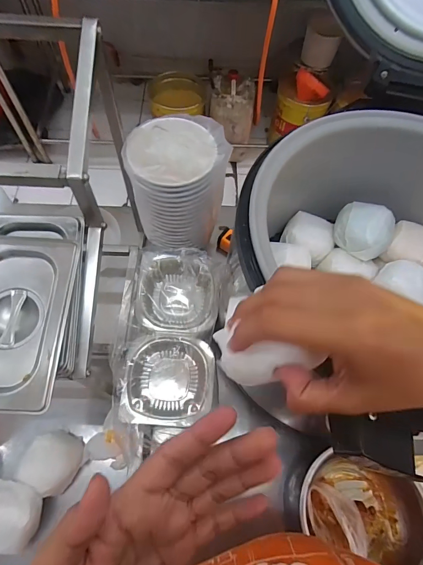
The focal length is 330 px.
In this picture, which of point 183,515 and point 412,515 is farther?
point 412,515

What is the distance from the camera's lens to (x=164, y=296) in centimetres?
56.5

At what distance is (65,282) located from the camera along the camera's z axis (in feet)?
1.168

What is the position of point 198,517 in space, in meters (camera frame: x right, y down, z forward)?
(-0.009, 0.152, 0.215)

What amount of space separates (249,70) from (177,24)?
46.7 cm

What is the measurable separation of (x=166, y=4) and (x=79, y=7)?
1.512ft

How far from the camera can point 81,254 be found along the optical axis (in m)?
0.374

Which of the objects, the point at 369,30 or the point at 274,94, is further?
the point at 274,94

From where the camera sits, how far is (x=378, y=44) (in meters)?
0.401

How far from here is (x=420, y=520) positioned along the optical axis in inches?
18.15

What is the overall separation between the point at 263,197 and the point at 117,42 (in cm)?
210.8

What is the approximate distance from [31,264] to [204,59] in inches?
81.91

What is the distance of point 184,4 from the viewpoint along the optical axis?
1796mm

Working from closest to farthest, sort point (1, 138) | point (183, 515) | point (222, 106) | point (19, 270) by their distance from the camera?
1. point (183, 515)
2. point (19, 270)
3. point (222, 106)
4. point (1, 138)

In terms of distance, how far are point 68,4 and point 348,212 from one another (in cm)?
201.7

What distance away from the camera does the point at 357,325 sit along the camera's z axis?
173mm

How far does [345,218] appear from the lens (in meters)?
0.499

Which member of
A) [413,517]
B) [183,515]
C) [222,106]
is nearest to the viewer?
[183,515]

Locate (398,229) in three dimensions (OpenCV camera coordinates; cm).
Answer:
(28.2, -7.9, 50.0)

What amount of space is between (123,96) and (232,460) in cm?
244.2

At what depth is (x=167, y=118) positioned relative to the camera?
0.512 meters

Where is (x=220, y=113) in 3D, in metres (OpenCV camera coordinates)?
(0.042, -0.833, 1.636)

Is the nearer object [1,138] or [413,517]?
[413,517]
